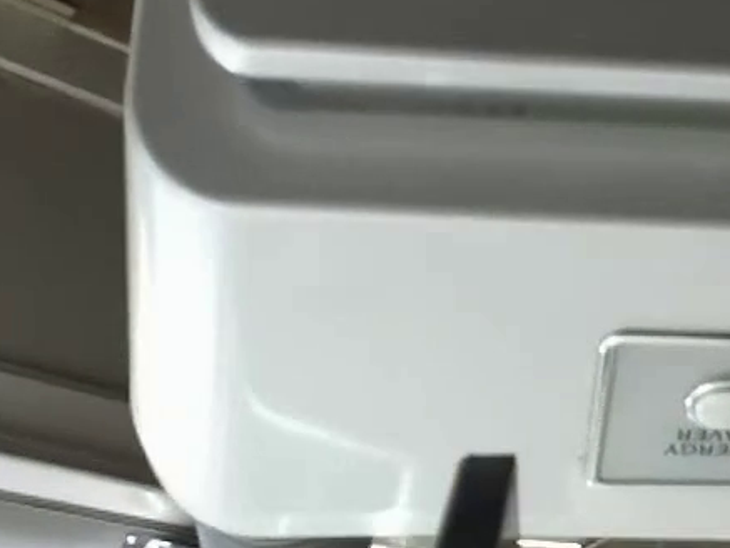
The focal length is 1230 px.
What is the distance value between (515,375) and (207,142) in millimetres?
66

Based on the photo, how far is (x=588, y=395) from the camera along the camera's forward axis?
0.720ft

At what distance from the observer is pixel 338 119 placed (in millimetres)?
196

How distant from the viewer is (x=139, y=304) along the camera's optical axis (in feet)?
0.74

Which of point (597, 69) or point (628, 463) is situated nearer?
point (597, 69)

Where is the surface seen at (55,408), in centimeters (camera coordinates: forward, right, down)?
(122.0, -27.9, 12.7)

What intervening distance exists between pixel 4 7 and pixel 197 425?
122.5 cm

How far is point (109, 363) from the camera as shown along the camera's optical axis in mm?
1304

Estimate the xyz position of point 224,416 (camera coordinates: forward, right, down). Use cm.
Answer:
(23.5, -2.5, 2.7)

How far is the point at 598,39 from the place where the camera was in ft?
0.58

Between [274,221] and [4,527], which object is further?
[4,527]

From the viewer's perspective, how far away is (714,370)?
21.1cm

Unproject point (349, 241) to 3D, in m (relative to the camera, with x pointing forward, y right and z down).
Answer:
(0.198, -0.002, -0.005)

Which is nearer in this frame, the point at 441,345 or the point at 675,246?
the point at 675,246

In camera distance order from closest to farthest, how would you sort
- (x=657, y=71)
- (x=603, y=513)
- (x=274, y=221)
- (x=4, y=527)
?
1. (x=657, y=71)
2. (x=274, y=221)
3. (x=603, y=513)
4. (x=4, y=527)

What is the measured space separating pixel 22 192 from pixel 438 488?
3.771 ft

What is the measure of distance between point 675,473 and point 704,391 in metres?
0.03

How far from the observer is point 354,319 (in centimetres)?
21.2

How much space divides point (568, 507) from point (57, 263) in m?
1.13

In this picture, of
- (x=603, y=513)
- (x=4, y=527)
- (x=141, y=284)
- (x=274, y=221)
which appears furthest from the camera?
(x=4, y=527)

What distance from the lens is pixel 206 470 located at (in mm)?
250

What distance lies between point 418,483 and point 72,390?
3.390ft

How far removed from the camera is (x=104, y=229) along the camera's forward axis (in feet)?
4.50
